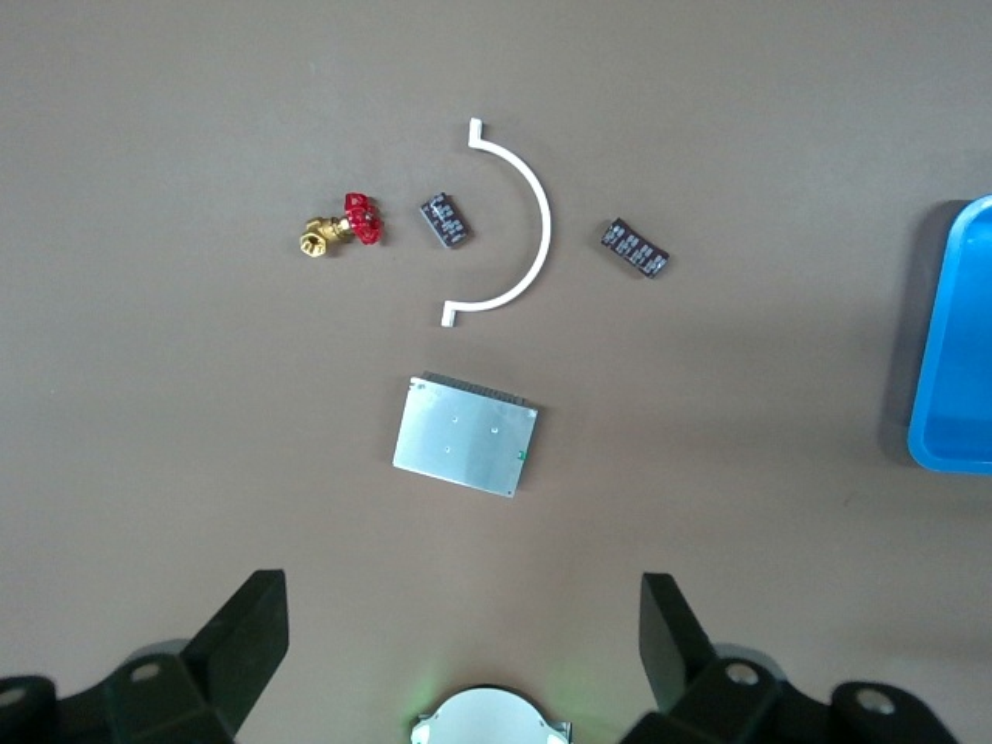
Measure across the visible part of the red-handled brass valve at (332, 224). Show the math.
Actual size ≈ 7.3 cm
Edges: (305, 231), (377, 214)
Apparent size = √((377 - 305)² + (231 - 214)²) = 74 px
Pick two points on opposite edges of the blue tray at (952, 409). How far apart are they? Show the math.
Actual size ≈ 22.8 cm
Edges: (950, 234), (950, 470)
Apparent size = 470 - 234 = 236 px
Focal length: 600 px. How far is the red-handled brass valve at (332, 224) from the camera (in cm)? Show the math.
Distance = focal length × actual size / apparent size = 600 × 7.3 / 74 = 59.2 cm
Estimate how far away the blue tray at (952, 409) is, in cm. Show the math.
Distance = focal length × actual size / apparent size = 600 × 22.8 / 236 = 58.0 cm
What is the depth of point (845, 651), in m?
0.672
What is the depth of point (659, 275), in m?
0.596
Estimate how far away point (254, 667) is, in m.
0.133
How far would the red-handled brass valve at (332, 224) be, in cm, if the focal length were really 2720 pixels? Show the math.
Distance = focal length × actual size / apparent size = 2720 × 7.3 / 74 = 268.3 cm
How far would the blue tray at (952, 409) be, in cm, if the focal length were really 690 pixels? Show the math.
Distance = focal length × actual size / apparent size = 690 × 22.8 / 236 = 66.7 cm
